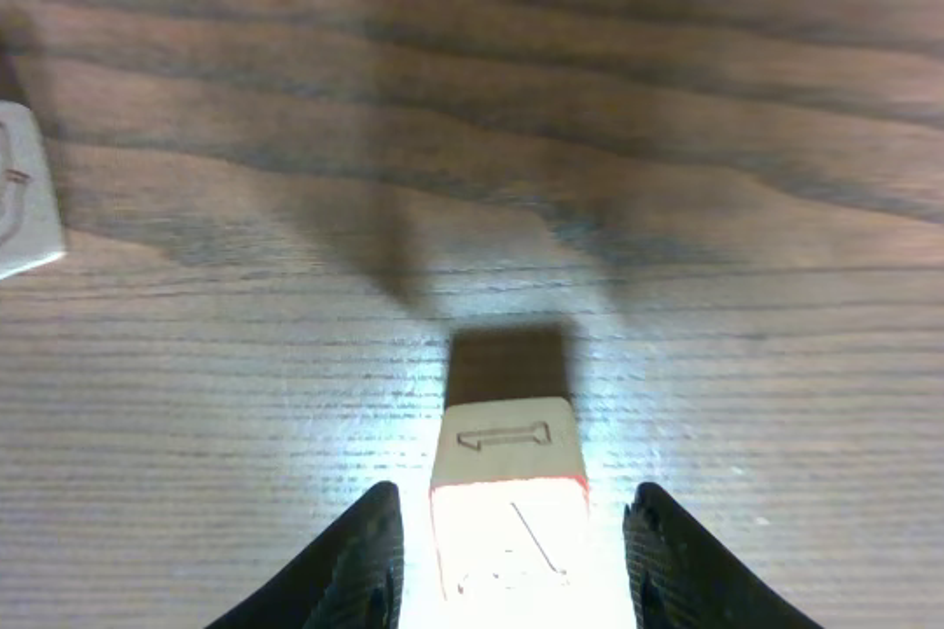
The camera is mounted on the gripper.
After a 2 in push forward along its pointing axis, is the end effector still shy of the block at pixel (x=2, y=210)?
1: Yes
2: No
2
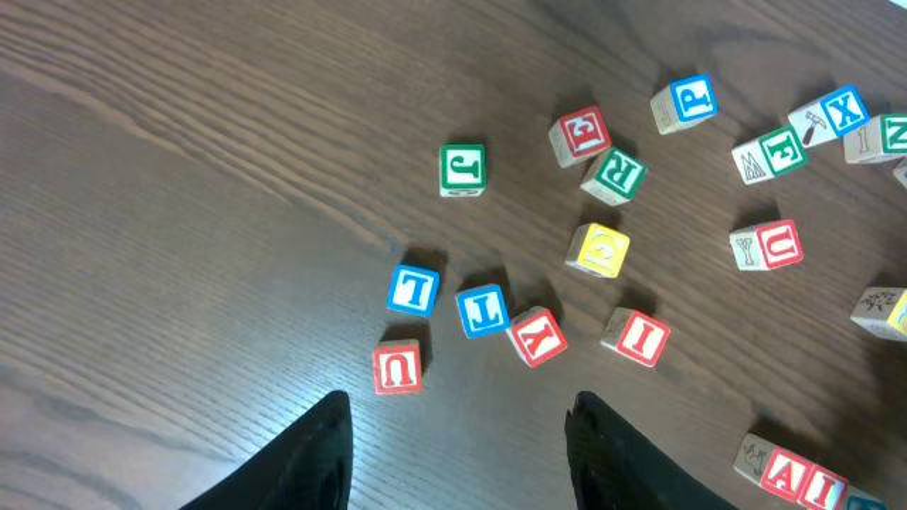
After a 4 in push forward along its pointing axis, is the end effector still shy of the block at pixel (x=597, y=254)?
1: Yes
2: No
1
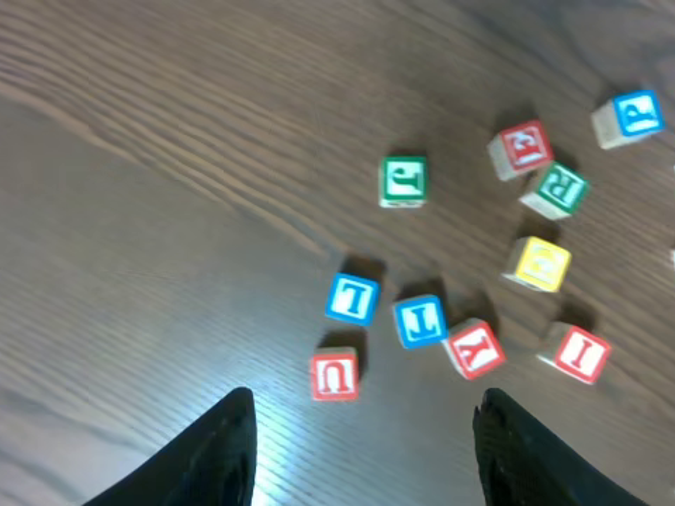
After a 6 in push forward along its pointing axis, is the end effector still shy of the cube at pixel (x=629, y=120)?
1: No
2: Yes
2
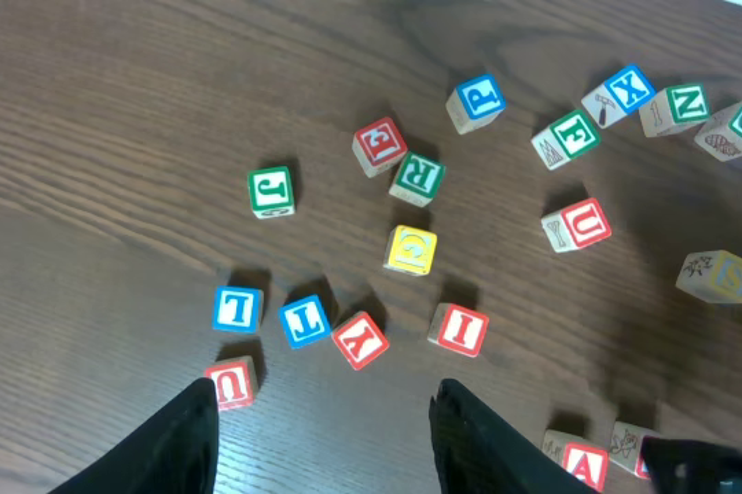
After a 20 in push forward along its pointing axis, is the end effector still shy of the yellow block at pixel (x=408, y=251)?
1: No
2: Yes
1
